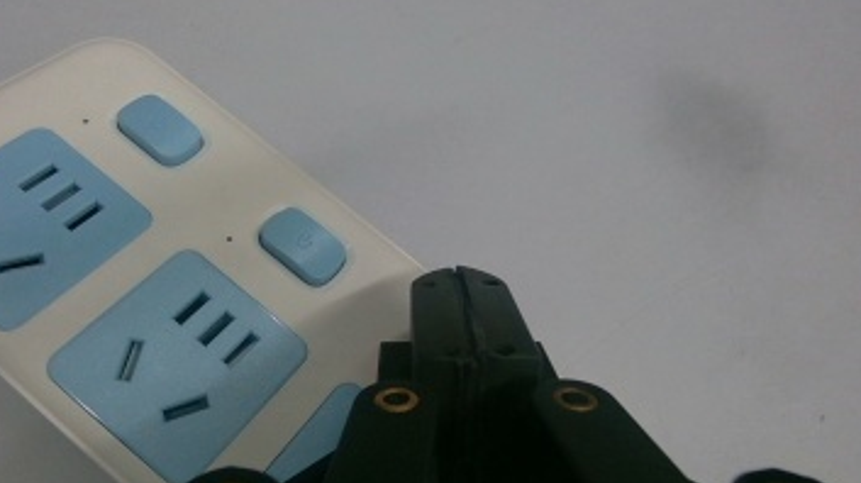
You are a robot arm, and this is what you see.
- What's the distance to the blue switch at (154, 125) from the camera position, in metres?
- 0.115 m
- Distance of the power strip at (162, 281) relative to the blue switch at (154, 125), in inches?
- 1.5 in
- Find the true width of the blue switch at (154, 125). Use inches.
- 0.5 in
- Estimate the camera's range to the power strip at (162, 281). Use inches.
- 4.1 in
